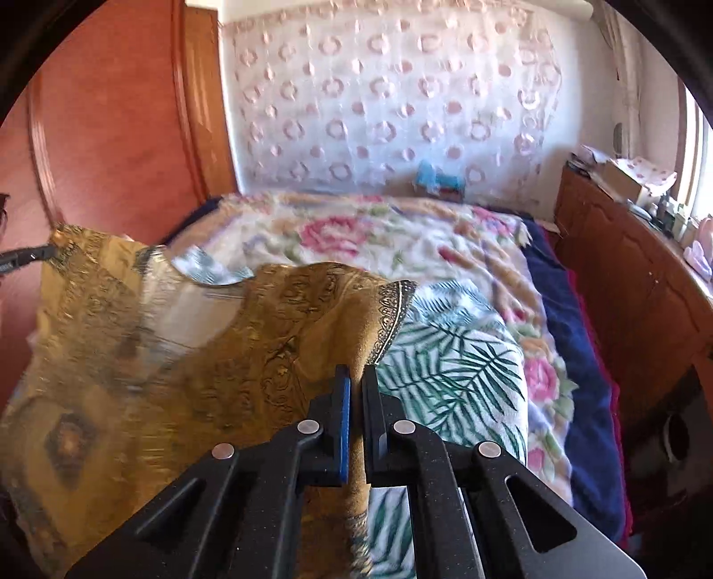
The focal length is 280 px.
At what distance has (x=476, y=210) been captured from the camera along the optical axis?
1.053 meters

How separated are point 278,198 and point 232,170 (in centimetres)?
104.6

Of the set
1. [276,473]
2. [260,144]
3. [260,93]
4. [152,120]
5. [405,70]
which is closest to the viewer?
[276,473]

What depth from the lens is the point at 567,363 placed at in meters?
0.489

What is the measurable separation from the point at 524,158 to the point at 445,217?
95.7cm

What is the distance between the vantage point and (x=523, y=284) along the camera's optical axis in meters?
0.700

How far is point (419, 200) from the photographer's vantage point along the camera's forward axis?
1.114 metres

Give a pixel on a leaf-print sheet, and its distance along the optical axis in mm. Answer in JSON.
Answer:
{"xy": [450, 356], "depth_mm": 216}

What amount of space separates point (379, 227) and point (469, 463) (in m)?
0.962

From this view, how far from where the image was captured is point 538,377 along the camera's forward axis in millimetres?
477

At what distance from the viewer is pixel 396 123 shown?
1445 millimetres

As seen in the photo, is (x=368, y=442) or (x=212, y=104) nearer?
(x=368, y=442)

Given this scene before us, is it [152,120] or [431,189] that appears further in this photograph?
[431,189]

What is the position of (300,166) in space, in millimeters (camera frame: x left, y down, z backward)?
(385, -982, -1770)

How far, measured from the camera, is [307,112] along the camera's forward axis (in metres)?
1.487

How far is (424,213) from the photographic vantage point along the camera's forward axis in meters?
1.031

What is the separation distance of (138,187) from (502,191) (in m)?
1.937

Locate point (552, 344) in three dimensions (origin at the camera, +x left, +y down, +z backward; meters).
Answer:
(-0.472, 0.095, -0.535)
